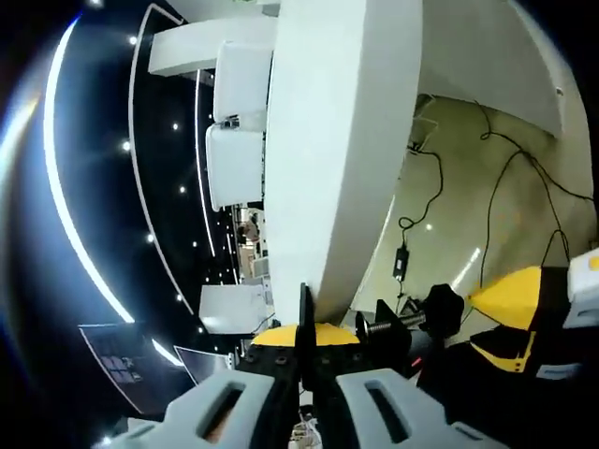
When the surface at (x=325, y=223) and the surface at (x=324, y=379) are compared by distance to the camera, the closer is the surface at (x=324, y=379).
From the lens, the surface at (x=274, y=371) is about 58 mm away.
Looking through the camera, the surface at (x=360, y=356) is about 65 mm away.
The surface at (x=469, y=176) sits 593 mm from the camera.
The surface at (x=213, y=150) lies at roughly 764 mm from the camera.
